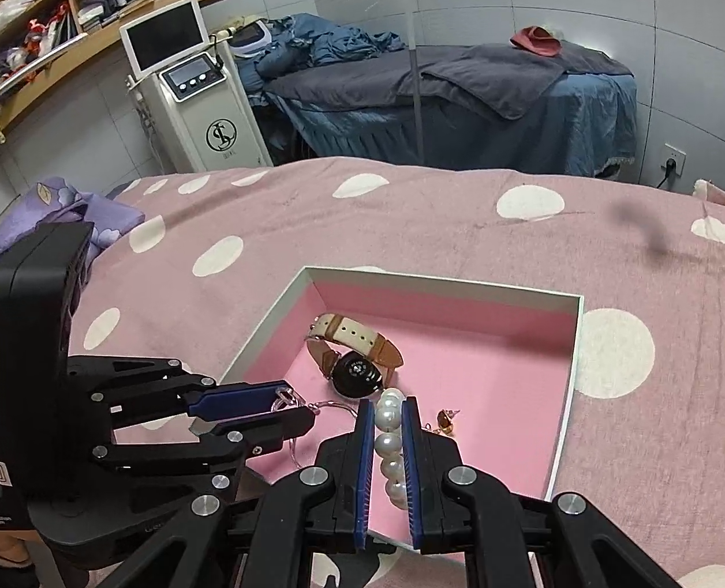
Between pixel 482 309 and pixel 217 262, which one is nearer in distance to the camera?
pixel 482 309

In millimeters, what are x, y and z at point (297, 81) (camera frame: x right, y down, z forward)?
(-305, -953, 1365)

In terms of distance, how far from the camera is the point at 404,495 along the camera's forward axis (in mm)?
111

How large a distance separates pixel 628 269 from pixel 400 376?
19.3 centimetres

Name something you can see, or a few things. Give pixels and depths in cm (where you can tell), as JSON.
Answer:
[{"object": "pink-lined open box", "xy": [567, 366]}, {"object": "screen", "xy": [185, 72], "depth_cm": 107.2}, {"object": "gold earring", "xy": [445, 421], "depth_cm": 18.8}, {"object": "pearl bracelet", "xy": [390, 447]}, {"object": "tan strap", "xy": [352, 334], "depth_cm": 19.7}, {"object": "purple cloth", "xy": [60, 211]}]

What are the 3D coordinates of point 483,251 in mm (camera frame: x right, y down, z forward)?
(100, -36, 283)

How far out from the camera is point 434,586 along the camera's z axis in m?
0.13

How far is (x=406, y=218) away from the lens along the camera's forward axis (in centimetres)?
34.6

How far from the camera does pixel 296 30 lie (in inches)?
54.57

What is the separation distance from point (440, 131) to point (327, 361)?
708mm

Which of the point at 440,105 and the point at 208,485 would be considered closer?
the point at 208,485

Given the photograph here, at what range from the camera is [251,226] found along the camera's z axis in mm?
426

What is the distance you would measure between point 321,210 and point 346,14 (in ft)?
7.22

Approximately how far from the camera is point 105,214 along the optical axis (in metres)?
0.52

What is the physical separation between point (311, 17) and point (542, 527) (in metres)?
2.05

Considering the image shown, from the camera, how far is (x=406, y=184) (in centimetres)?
39.0

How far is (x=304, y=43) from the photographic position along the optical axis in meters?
1.44

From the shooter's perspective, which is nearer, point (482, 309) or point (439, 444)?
point (439, 444)
